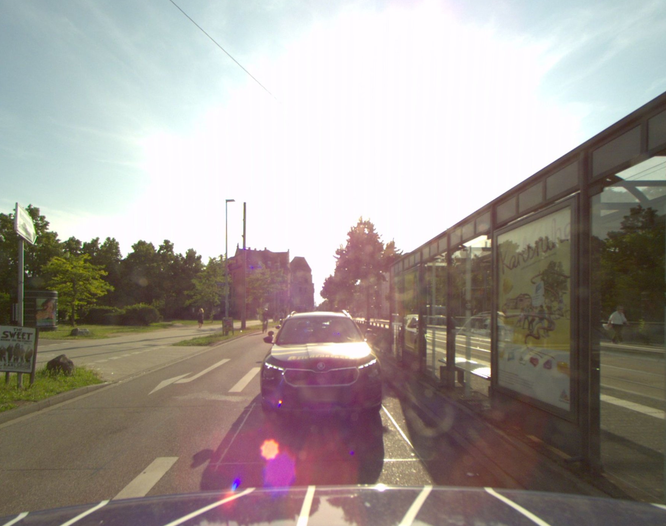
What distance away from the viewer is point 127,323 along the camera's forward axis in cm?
3336

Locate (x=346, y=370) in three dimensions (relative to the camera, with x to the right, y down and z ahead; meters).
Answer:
(0.18, 1.45, 4.45)

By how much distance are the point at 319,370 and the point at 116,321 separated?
37.0 m

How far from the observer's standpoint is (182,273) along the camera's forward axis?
5648 cm

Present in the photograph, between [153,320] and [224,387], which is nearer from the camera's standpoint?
[224,387]

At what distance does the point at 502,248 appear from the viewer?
394 centimetres

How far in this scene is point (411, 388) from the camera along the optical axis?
6.54m

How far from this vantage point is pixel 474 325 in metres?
30.2

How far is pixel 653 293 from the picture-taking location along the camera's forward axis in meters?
23.3

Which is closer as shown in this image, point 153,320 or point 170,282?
point 153,320

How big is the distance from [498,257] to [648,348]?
15.2 m

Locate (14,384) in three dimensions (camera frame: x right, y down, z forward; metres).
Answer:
(-5.98, 2.25, 5.83)

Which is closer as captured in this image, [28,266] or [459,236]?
[459,236]

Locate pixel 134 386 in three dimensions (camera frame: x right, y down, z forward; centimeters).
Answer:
(-475, 293, 760)

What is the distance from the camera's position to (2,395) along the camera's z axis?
5.64 meters

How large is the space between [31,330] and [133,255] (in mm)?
32357

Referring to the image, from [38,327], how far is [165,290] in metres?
33.4

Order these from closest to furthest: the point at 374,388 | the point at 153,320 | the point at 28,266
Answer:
the point at 374,388 → the point at 153,320 → the point at 28,266

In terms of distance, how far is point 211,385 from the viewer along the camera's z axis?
760cm

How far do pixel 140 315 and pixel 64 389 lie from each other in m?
29.6

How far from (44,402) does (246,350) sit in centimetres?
883

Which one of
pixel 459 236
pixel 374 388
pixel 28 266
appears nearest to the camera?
pixel 374 388

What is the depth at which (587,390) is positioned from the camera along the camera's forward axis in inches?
103
